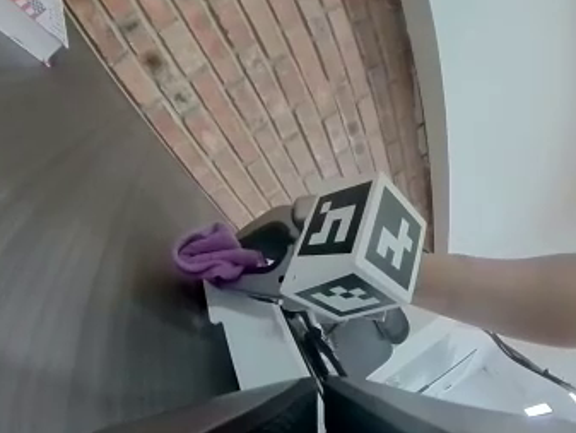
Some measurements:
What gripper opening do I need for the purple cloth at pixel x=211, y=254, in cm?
6.2
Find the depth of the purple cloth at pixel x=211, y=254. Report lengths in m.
0.243
